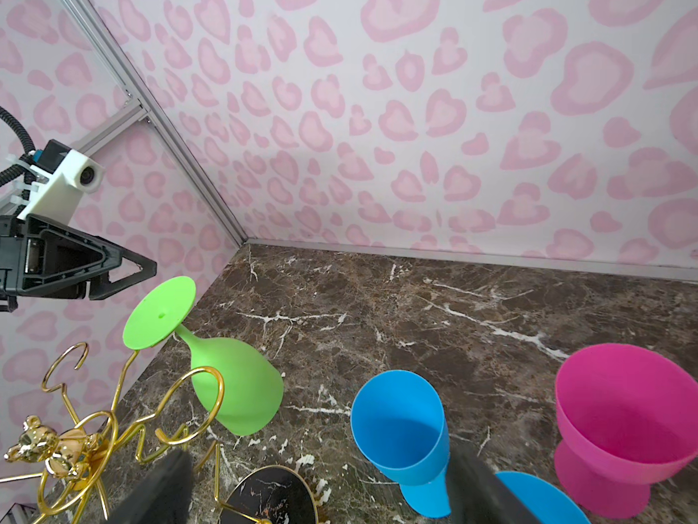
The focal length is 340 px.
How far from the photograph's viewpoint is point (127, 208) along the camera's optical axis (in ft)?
2.40

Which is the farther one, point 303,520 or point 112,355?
point 112,355

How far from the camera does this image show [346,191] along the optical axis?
679 millimetres

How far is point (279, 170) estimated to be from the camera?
2.366 ft

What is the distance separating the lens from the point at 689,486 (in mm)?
336

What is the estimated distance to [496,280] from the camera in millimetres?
561

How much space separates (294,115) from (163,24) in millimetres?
283

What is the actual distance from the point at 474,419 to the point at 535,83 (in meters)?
0.39

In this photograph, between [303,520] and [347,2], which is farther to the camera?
[347,2]

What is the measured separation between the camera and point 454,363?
491mm

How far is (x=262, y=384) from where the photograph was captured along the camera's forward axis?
0.35 meters

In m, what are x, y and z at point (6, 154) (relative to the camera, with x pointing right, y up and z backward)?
(-0.623, 0.182, -0.555)

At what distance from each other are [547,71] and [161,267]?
83.1 centimetres

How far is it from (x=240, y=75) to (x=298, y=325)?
17.40 inches

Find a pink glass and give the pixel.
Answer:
[629,421]

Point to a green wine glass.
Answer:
(233, 385)

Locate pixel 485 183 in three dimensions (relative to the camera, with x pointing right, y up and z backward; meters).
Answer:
(0.204, 0.110, -0.538)

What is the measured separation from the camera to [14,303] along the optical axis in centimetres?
29.4
